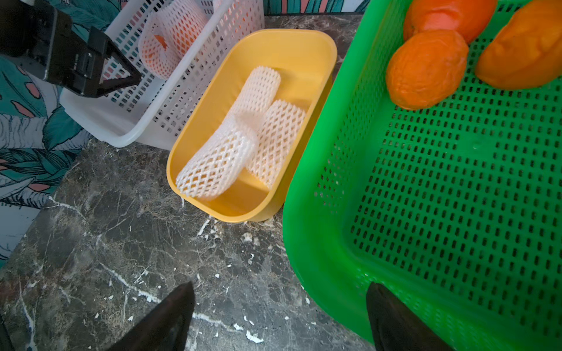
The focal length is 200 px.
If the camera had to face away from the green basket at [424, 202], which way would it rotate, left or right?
left
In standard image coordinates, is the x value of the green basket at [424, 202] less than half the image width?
no
